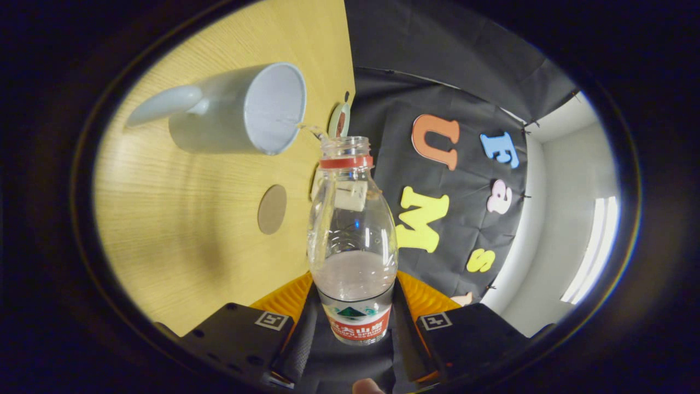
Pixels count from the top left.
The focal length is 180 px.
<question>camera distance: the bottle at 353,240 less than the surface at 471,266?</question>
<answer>Yes</answer>
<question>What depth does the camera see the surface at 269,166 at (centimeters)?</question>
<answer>30.2 centimeters</answer>
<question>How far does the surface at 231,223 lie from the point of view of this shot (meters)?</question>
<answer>0.222 meters</answer>
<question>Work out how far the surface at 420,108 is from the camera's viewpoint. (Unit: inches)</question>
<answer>33.5 inches</answer>
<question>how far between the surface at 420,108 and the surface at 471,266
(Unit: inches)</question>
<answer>47.3 inches</answer>
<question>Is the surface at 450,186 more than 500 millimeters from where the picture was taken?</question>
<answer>Yes</answer>
